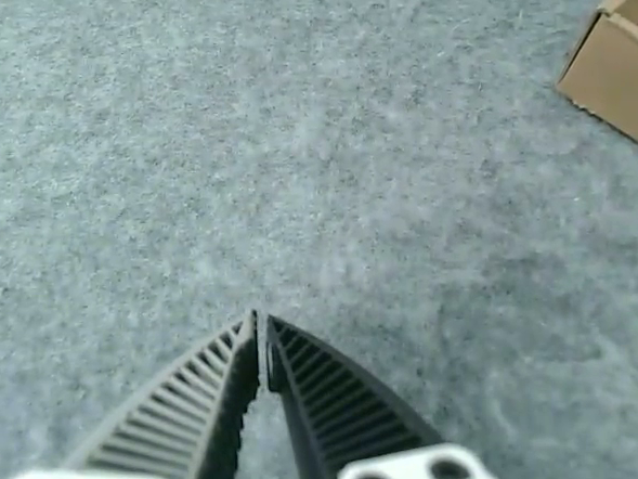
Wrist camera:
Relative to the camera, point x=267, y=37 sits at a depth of 226 mm.
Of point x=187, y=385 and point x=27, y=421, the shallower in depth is point x=187, y=385.
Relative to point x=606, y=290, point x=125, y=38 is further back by 58 mm.
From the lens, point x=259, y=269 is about 183 mm away.
